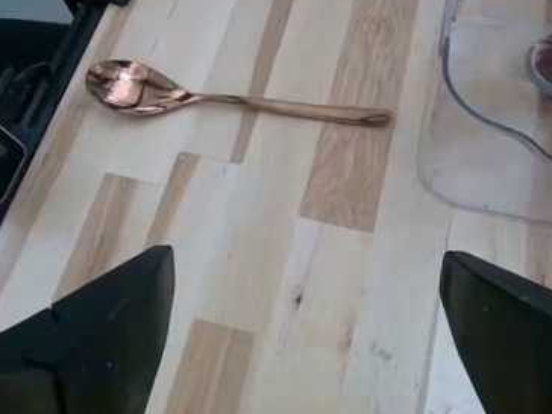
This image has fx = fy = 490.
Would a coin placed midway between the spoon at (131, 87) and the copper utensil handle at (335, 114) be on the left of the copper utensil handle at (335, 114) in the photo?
Yes.
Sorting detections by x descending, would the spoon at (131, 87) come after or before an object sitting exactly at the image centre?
After.
